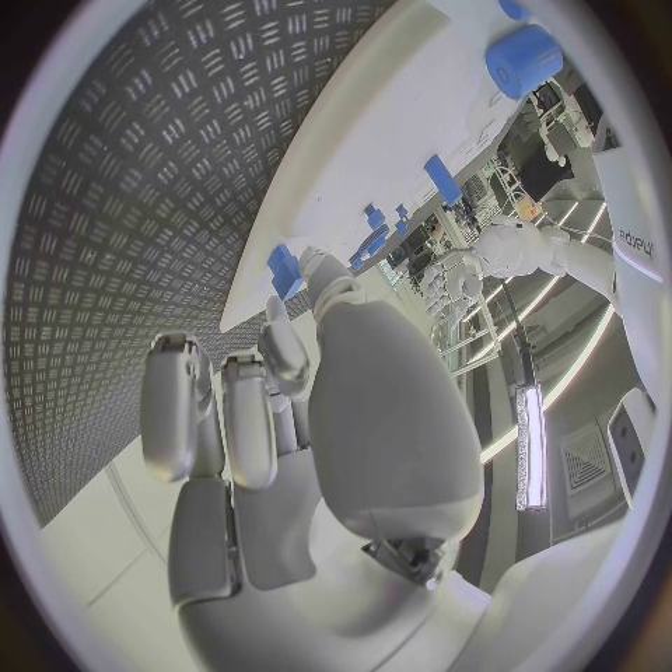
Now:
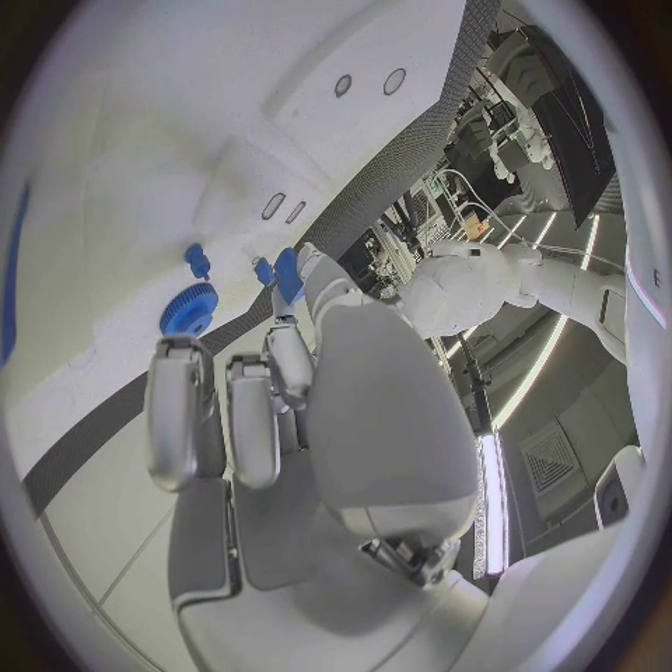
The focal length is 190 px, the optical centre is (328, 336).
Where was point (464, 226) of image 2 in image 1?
[516, 207]
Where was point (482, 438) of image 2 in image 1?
[527, 394]
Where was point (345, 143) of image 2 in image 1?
[456, 166]
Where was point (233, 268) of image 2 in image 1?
[394, 221]
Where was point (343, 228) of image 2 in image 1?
[429, 207]
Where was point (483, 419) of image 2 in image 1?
[528, 376]
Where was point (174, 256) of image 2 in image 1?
[395, 205]
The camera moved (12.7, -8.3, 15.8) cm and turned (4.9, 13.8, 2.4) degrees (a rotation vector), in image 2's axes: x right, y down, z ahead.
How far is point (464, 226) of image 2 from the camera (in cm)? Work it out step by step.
Match in image 1: (516, 207)
Lens distortion: too large to triangulate
Depth by eye ≈ 322.6 cm
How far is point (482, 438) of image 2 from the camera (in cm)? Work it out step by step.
Match in image 1: (527, 394)
Lens distortion: too large to triangulate
Depth by eye ≈ 47.4 cm
